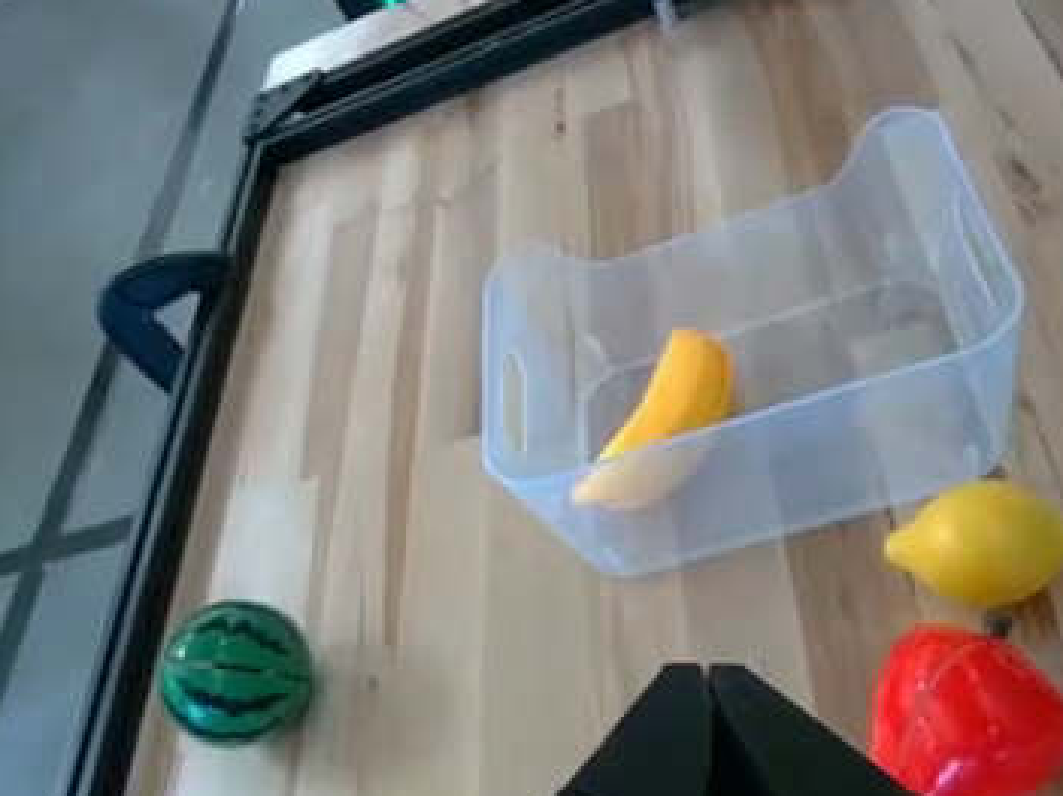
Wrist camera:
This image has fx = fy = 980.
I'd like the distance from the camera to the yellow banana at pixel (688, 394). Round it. 16 inches, roughly.
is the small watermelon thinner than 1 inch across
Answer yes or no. No
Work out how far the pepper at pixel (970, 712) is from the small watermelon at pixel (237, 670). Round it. That's roughly 11 inches.
